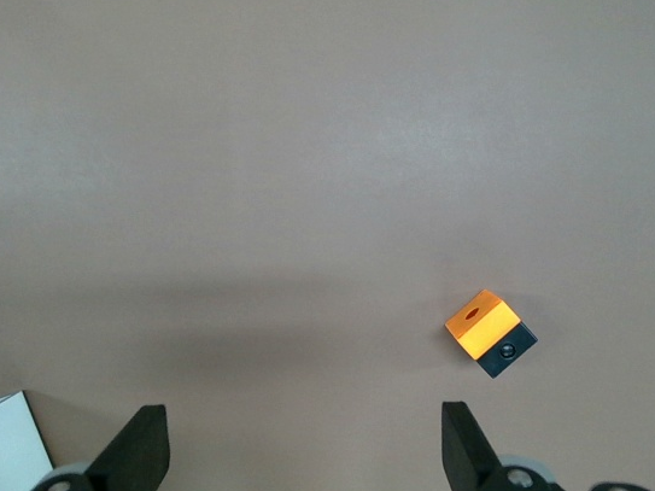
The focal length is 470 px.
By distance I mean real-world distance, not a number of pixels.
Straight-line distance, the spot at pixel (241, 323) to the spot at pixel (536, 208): 41.4 cm.
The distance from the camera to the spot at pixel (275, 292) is 62.3 cm.
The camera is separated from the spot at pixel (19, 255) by 63.4 cm.
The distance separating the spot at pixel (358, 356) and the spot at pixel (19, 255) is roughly 47.8 cm.
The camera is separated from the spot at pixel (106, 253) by 62.8 cm.
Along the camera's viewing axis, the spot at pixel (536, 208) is 59.4 cm out.
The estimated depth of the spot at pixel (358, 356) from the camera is 62.7 cm.
